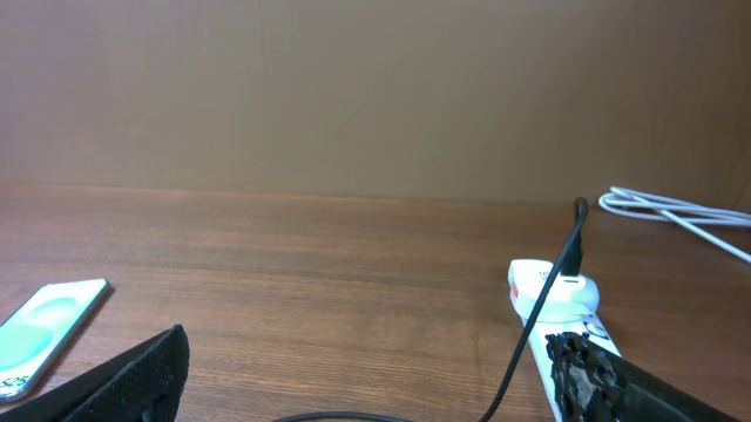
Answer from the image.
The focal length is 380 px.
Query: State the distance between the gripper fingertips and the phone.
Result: 407 mm
